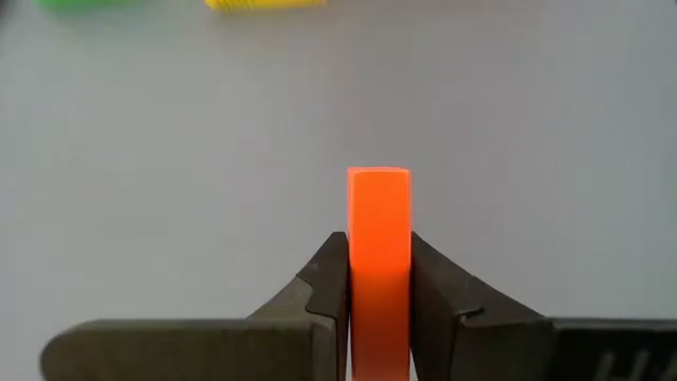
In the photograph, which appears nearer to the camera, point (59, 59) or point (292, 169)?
point (292, 169)

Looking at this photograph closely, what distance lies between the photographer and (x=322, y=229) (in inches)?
9.69

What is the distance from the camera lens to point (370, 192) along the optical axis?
82mm

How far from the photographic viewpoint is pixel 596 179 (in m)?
0.235

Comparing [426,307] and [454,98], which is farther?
[454,98]

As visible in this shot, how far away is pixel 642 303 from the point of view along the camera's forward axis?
20.1 centimetres

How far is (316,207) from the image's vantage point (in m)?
0.253

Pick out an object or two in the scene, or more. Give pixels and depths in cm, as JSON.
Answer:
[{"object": "red block", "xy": [378, 253], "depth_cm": 8.3}]

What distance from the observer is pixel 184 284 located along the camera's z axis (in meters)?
0.243

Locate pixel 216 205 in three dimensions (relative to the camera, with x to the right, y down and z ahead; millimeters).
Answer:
(-97, 9, 265)

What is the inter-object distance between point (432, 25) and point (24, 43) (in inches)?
16.99

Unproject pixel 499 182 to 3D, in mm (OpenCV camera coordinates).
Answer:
(113, -8, 243)

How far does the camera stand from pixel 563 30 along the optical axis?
28.8 centimetres

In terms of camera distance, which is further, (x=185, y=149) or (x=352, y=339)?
(x=185, y=149)

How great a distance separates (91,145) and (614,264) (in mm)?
414

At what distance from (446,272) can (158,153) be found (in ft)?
0.933

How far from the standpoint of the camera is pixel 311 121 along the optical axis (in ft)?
0.933
